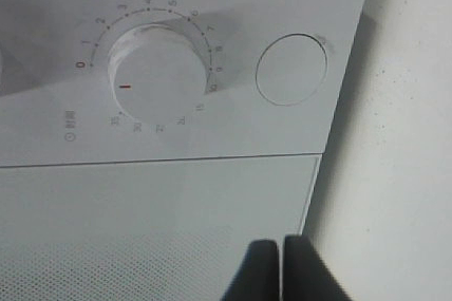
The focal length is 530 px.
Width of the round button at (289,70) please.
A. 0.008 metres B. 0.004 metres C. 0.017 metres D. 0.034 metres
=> D. 0.034 metres
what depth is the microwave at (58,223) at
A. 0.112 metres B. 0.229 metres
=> B. 0.229 metres
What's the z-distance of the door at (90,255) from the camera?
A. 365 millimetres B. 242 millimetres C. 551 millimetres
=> B. 242 millimetres
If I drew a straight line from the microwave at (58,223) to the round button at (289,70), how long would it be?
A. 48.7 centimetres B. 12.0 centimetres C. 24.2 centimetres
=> B. 12.0 centimetres
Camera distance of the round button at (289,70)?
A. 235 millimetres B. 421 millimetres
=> A. 235 millimetres
